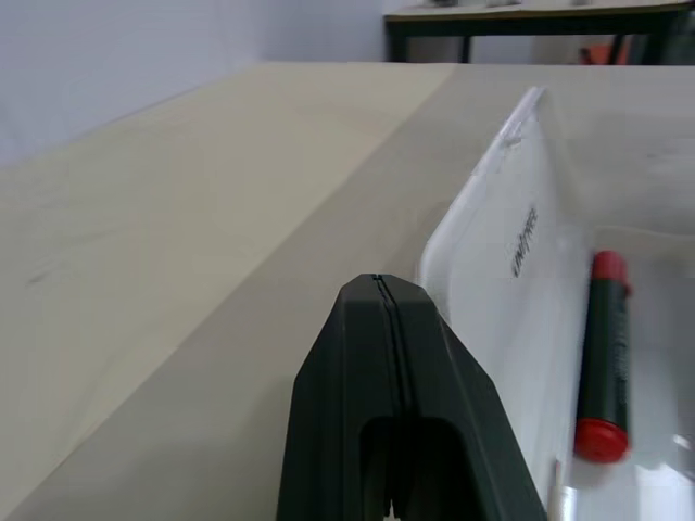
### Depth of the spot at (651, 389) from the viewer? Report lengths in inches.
Roughly 6.2 in

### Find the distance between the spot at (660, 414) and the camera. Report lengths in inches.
Roughly 5.9 in

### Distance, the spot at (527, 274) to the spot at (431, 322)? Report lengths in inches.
Roughly 4.1 in

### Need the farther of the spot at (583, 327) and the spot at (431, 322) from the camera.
The spot at (583, 327)

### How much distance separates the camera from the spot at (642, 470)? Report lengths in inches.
Roughly 5.3 in

